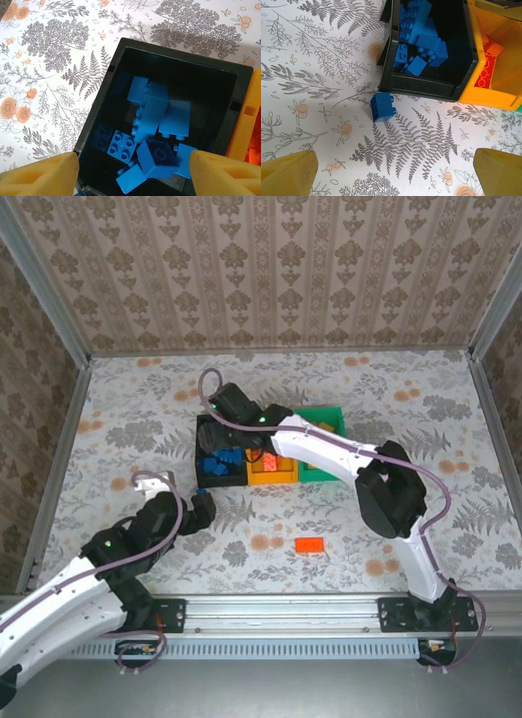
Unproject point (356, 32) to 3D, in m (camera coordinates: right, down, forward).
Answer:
(-0.058, -0.106, 0.254)

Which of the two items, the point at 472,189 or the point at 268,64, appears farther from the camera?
the point at 472,189

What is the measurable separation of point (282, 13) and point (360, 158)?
0.230 m

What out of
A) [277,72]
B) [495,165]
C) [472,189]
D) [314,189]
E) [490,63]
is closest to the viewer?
[495,165]

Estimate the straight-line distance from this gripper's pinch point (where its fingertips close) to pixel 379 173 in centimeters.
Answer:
11.9

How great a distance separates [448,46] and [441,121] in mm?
122

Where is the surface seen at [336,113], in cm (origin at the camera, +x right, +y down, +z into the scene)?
(-7.2, 2.0, 20.3)

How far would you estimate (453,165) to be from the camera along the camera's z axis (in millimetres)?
231

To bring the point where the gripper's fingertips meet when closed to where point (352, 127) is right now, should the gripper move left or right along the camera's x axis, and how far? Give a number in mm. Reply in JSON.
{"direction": "left", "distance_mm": 54}

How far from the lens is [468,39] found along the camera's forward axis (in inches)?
8.45

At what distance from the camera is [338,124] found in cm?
20.0

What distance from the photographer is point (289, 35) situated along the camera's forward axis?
0.217m

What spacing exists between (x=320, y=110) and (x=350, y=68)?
7.3 centimetres

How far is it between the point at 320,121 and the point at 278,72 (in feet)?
0.270

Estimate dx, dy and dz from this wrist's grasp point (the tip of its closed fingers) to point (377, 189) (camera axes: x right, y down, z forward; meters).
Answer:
(-0.020, 0.075, 0.095)

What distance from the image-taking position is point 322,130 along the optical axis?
19.1 centimetres

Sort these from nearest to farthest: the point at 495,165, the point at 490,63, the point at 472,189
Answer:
1. the point at 495,165
2. the point at 472,189
3. the point at 490,63

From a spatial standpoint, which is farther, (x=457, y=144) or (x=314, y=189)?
(x=457, y=144)

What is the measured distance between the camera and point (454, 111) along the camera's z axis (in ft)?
0.865

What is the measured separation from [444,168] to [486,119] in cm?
12.6

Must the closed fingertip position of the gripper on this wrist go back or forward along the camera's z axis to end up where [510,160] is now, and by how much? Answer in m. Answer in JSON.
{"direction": "back", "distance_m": 0.021}

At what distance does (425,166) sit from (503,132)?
0.172m

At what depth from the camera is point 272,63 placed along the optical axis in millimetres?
198

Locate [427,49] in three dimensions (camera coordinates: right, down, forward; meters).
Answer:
(0.049, -0.070, 0.229)

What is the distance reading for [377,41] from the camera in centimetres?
26.0

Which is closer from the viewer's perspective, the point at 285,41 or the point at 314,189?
the point at 314,189

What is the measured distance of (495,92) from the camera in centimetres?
24.4
